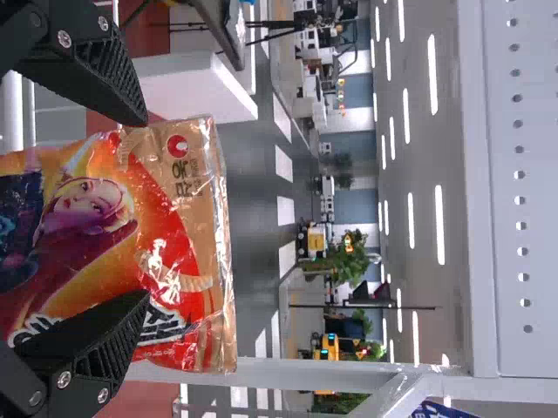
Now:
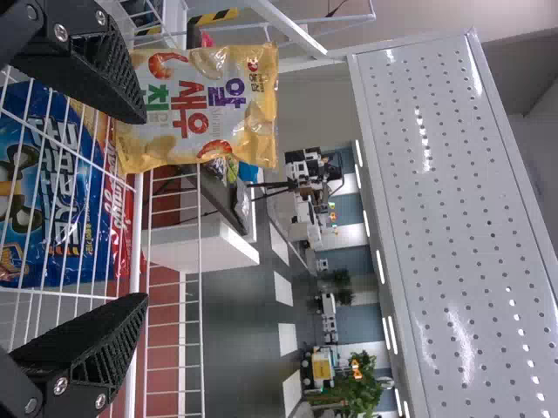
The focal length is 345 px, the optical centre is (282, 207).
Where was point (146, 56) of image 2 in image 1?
out of view
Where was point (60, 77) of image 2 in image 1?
on the gripper
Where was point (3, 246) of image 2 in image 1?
out of view
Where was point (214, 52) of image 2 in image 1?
out of view
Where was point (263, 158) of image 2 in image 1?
out of view
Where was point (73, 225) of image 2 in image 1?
out of view
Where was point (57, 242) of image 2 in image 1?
out of view
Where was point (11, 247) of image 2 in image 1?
out of view
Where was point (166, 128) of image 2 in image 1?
out of view
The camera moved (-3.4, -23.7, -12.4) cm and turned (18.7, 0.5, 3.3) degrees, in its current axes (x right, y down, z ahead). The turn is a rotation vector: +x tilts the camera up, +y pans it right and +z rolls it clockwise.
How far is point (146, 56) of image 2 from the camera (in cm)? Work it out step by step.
Same point in image 1: out of view, so can't triangulate
Depth by eye ≈ 47.5 cm
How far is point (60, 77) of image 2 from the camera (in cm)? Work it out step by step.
Same point in image 1: it moves with the camera, so can't triangulate
Depth by eye ≈ 11.5 cm
